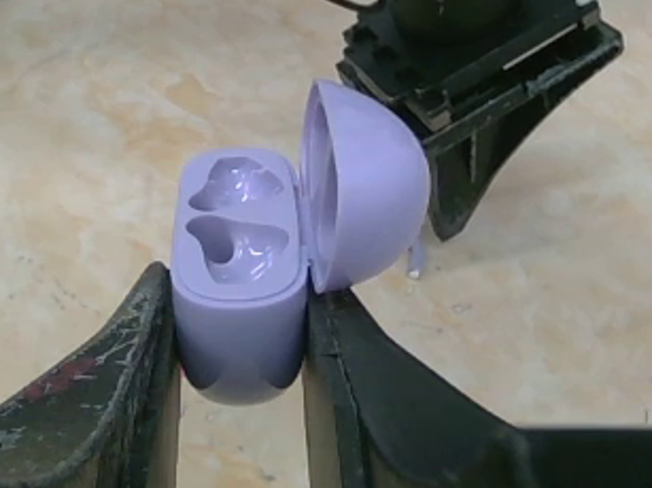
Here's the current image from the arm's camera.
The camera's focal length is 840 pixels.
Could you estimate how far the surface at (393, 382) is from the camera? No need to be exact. 10cm
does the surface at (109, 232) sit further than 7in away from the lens Yep
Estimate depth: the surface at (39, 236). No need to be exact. 36cm
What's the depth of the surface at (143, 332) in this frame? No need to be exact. 11cm
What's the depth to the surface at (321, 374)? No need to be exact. 11cm
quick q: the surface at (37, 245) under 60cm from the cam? Yep
